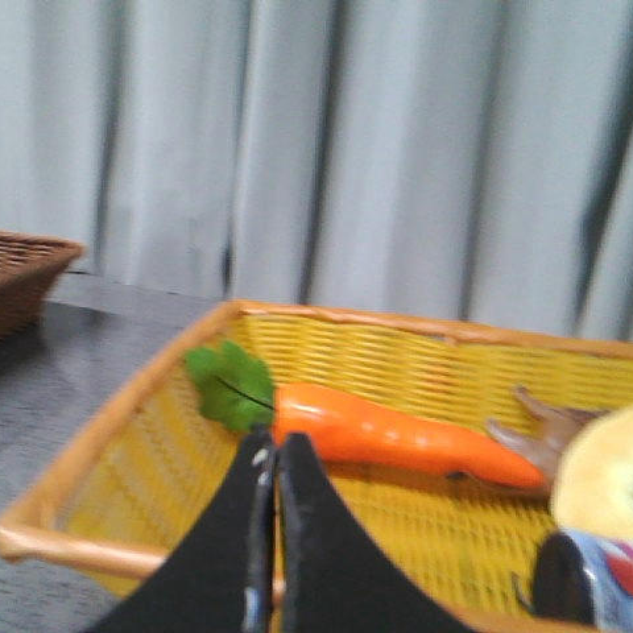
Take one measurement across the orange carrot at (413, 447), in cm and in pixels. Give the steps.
Physical span ≈ 14.3 cm
Edges: (275, 410), (544, 482)
Span in the image = sqrt((544 - 275)^2 + (482 - 410)^2) = 278 px
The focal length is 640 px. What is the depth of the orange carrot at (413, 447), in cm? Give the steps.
Depth = focal length * physical span / span in the image = 640 * 14.3 / 278 = 32.9 cm
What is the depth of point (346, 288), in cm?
66.5
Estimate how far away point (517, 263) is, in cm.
60.9
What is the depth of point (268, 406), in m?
0.365
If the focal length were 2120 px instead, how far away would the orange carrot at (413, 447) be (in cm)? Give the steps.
Depth = focal length * physical span / span in the image = 2120 * 14.3 / 278 = 109.1 cm
